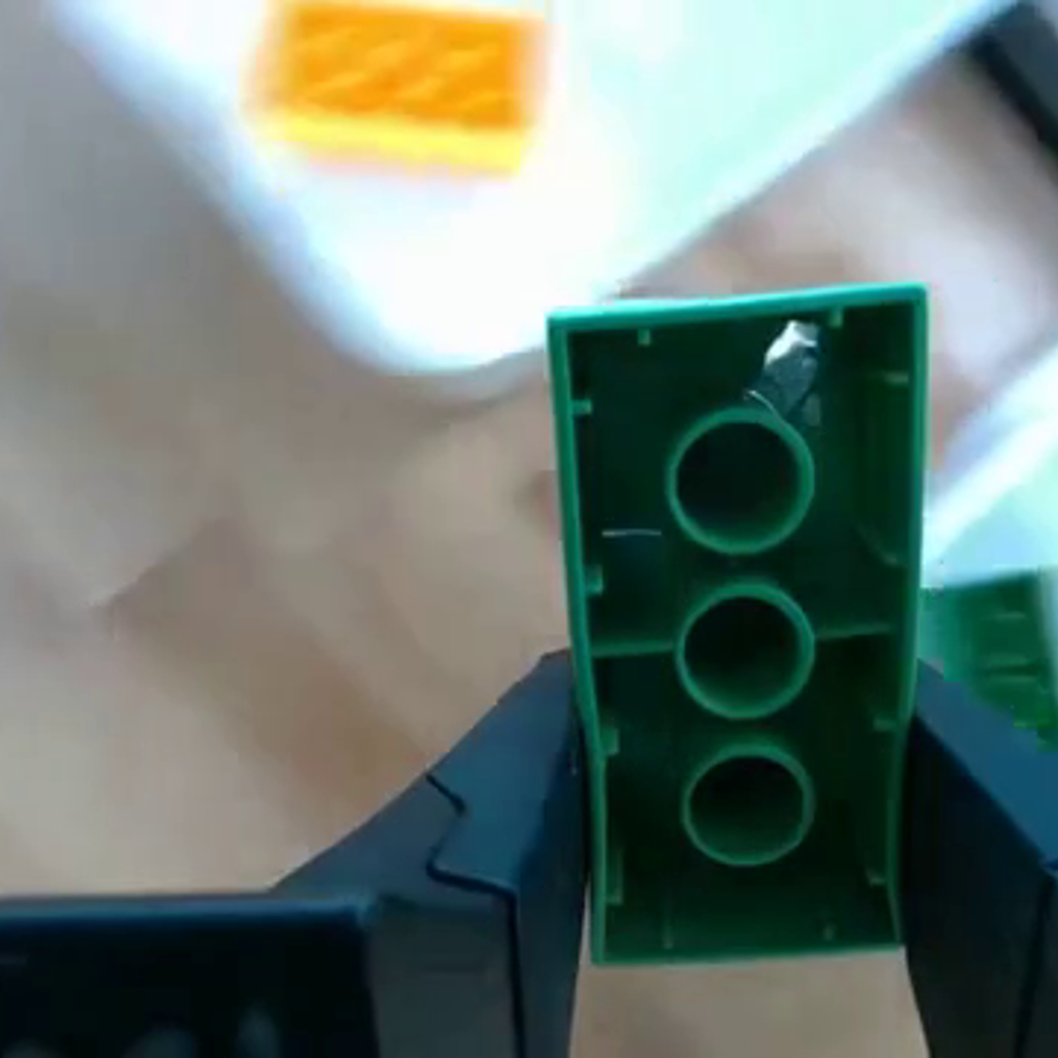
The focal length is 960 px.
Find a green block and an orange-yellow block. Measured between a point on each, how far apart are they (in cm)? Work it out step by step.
Green block: pixel (742, 445), depth ≈ 8.7 cm
Orange-yellow block: pixel (395, 83), depth ≈ 22.2 cm
Difference in the image plane ≈ 11.7 cm
Depth difference = 22.2 - 8.7 = 13.5 cm
Distance = √(difference in the image plane² + depth difference²) = √(11.7² + 13.5²) = 17.9 cm
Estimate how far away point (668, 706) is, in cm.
9.1
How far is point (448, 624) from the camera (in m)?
0.244
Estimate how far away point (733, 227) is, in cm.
26.6
